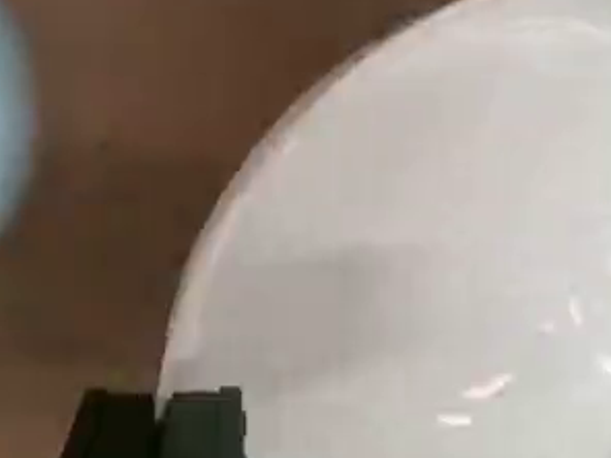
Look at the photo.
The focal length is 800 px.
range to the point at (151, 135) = 29 cm
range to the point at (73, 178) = 29 cm
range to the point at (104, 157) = 29 cm
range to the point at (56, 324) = 33 cm
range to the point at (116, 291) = 32 cm
